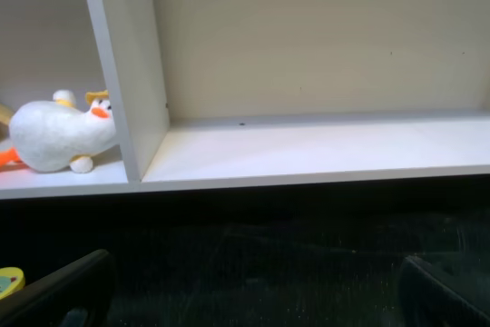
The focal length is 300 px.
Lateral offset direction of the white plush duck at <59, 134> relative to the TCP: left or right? left
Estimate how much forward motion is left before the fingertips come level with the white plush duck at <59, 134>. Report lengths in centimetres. 20.3cm
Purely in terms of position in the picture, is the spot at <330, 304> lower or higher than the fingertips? lower
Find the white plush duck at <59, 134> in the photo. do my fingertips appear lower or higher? lower
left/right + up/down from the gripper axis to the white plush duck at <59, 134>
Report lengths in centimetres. left: 20.5cm, down: 4.1cm
